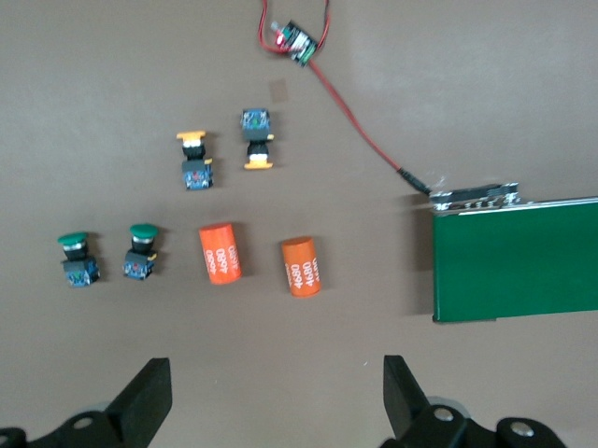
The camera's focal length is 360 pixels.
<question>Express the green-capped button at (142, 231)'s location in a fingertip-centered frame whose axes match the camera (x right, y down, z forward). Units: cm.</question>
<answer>-21.8, -5.8, 35.3</answer>
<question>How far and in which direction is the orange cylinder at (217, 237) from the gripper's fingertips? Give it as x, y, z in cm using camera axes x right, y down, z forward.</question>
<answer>-10.6, -4.9, 33.4</answer>
